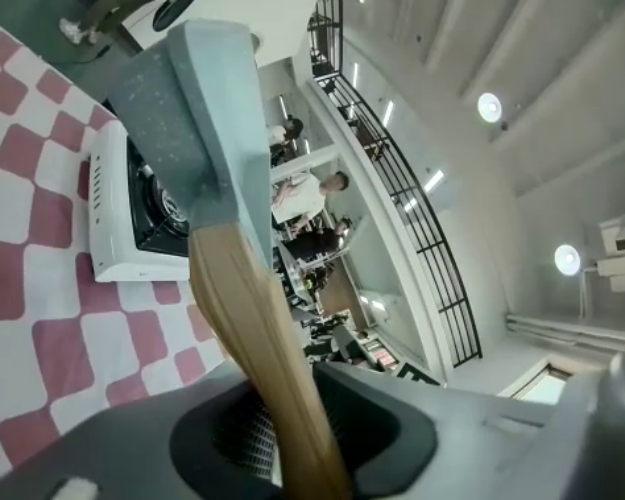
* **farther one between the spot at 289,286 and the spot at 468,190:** the spot at 468,190
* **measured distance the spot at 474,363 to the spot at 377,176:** 4.36 m
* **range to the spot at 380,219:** 3.79 m
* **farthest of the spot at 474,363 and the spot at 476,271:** the spot at 476,271
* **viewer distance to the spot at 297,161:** 4.15 m
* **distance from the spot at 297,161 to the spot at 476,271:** 4.58 m
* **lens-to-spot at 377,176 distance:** 3.84 m
